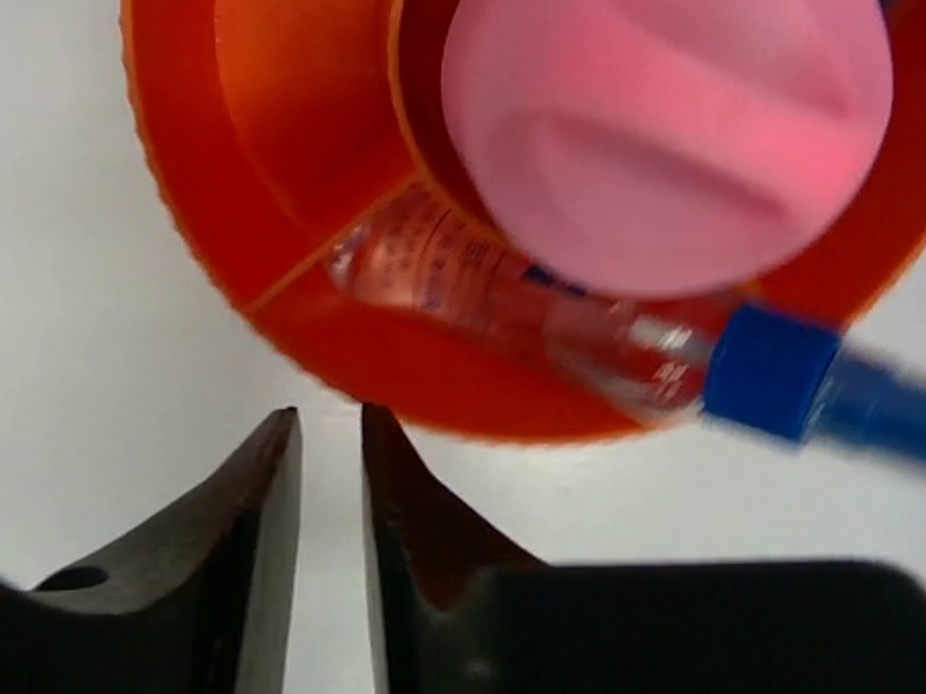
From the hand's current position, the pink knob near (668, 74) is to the right.
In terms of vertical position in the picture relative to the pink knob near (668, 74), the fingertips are further down.
